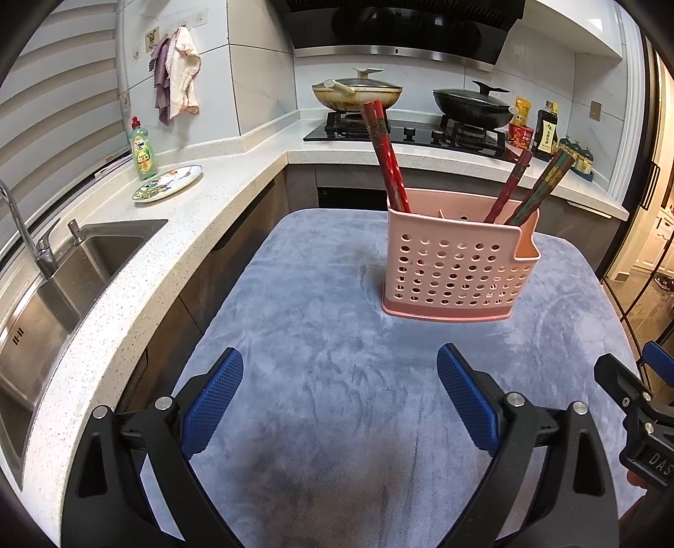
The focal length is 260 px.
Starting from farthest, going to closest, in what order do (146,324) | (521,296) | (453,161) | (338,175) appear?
(338,175) > (453,161) > (521,296) > (146,324)

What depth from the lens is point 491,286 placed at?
0.263m

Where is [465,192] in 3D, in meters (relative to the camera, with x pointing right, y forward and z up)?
(0.370, 0.663, 0.235)

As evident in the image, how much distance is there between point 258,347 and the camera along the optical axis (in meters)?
0.291

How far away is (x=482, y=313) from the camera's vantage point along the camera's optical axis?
0.293m

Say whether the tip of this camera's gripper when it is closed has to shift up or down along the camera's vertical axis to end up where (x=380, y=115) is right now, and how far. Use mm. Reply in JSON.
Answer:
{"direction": "up", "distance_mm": 192}

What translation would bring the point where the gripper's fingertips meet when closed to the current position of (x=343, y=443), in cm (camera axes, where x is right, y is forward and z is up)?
(0.6, 7.6, -12.6)

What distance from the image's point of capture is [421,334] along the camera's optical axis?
0.294 m

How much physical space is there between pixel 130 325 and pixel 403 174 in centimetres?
69.5

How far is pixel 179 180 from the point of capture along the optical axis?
1.789 feet

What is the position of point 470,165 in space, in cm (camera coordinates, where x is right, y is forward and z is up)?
(36.1, 59.6, 29.5)

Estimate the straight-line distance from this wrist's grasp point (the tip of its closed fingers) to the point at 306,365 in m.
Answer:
0.161

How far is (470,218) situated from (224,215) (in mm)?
388

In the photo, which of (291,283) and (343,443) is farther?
(291,283)

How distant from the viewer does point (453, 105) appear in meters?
0.678

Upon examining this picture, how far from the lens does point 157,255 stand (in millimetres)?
323

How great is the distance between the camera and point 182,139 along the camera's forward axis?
660 mm

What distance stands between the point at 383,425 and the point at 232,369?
0.184 metres

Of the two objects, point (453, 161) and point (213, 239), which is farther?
point (453, 161)

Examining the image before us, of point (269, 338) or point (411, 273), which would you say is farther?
point (269, 338)

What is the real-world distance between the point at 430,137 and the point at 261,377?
33.74 inches

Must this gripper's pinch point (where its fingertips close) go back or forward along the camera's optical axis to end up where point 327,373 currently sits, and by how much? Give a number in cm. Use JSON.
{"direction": "forward", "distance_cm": 13.4}

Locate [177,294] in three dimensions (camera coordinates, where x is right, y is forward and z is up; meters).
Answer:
(-0.226, 0.314, -0.030)

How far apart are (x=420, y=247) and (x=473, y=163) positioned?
52.9cm

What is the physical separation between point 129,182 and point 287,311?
83.7 centimetres

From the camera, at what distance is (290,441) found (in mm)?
209

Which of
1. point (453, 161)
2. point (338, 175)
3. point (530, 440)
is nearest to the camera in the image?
point (530, 440)
